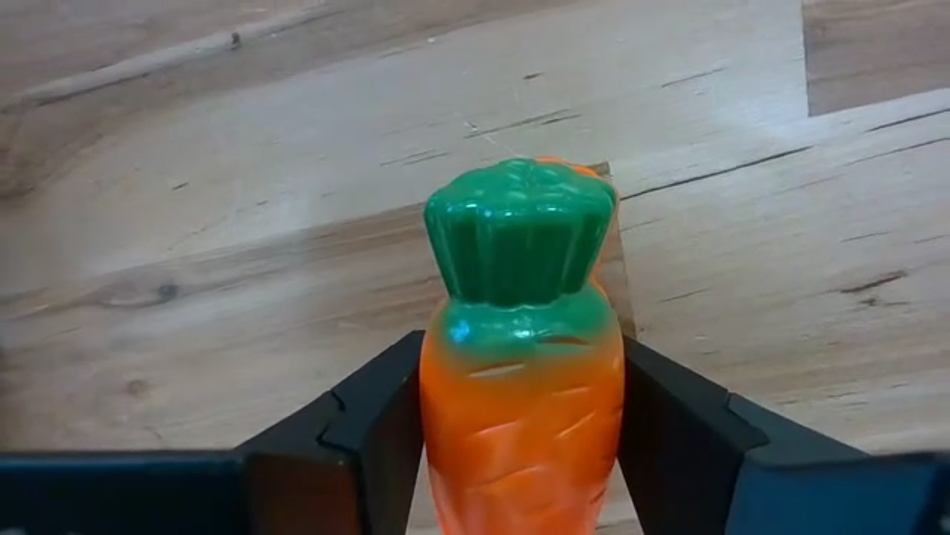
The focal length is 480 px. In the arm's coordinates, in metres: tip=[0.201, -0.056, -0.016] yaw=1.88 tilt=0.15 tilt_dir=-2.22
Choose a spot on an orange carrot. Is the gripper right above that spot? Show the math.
Orange carrot: pixel (520, 401)
Spot straight below the gripper: (523, 355)
Gap right in the picture ~ 0.000 m
Gap up in the picture ~ 0.005 m, after correcting for the viewing angle (in raw pixels, the point is below the landing spot)
Picture right, in the arm's axes = (cos(yaw), sin(yaw)) = (cos(1.88), sin(1.88)) = (-0.304, 0.953)
Picture up, in the arm's axes = (-sin(yaw), cos(yaw)) = (-0.953, -0.304)
Move = gap right * picture right + gap up * picture up = 0.000 * (-0.304, 0.953) + 0.005 * (-0.953, -0.304) = (-0.005, -0.002) m
New position = tip + move = (0.201, -0.056) + (-0.005, -0.002) = (0.196, -0.058) m
Distance to move = sqrt((-0.005)**2 + (-0.002)**2) = 0.005 m
Lined up (within 0.02 m)? 0.005 < 0.02, so yes
